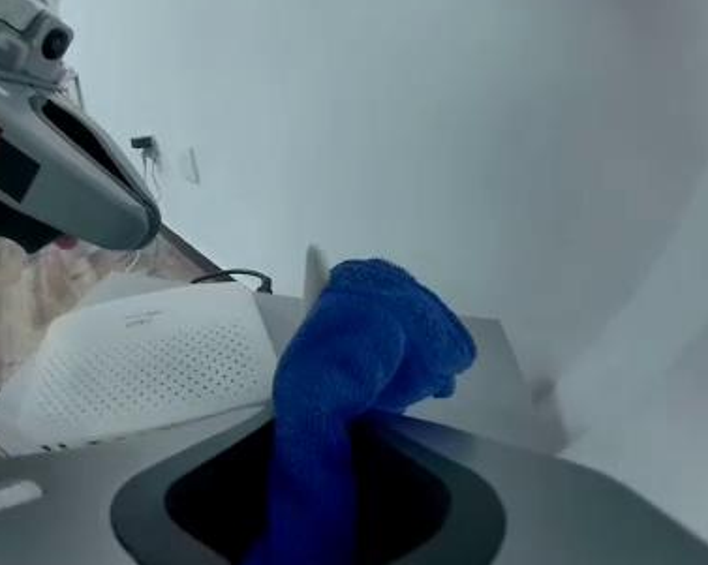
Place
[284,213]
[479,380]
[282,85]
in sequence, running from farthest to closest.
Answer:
[284,213] → [282,85] → [479,380]

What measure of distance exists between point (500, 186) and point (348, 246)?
0.767 feet

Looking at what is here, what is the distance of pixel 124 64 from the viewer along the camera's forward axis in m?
0.542

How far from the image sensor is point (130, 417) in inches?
4.85

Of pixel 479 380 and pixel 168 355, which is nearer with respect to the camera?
pixel 168 355

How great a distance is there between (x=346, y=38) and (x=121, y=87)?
857 millimetres

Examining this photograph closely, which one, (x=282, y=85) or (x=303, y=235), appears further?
(x=303, y=235)

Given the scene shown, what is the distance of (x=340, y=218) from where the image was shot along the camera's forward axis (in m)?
0.417

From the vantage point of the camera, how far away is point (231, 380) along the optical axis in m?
0.159

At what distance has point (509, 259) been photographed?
29.6 cm

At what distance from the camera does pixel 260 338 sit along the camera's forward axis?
0.616 ft

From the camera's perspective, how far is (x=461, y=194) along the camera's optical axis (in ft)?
0.977

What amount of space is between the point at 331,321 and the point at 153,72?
0.813 metres

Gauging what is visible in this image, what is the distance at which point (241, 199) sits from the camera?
1.725 ft

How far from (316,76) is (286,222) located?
247mm

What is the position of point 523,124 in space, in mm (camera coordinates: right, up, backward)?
(160, 144, -227)

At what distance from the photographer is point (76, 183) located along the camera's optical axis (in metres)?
0.074

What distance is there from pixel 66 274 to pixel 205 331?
103.0 cm

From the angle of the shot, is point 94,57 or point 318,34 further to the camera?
point 94,57

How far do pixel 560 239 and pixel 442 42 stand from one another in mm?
226

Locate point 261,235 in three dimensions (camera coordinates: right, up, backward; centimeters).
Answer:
(-18.3, 9.4, -54.3)

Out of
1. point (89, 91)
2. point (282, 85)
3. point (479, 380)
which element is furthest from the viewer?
point (89, 91)

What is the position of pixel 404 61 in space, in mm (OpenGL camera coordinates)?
(59, 235, -256)
